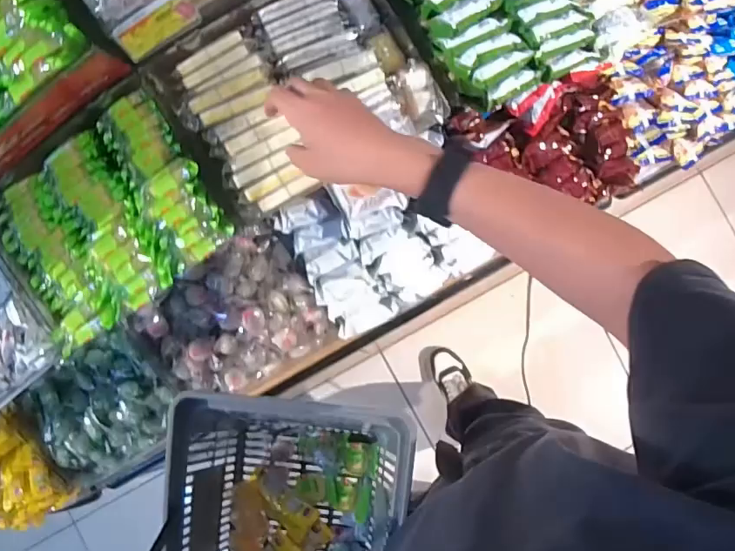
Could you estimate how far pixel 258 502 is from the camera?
831mm

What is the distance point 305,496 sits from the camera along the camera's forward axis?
0.84 meters

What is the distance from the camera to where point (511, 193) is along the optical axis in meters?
0.39

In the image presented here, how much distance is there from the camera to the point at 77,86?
554 mm

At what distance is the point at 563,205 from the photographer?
381 millimetres

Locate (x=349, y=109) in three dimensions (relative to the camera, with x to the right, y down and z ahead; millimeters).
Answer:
(-15, -150, 466)

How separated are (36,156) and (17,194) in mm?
64

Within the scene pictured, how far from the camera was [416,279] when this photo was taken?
85.0 centimetres

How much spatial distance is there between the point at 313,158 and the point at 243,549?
0.69 m

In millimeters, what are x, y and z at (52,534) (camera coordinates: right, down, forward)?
(-1113, 868, 1480)

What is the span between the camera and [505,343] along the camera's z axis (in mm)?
1534

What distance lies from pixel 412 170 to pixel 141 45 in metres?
0.29

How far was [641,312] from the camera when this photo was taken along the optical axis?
1.033 feet

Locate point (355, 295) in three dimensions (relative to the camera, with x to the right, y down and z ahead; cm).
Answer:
(-1.9, 3.1, 85.0)

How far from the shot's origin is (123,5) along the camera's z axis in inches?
16.84
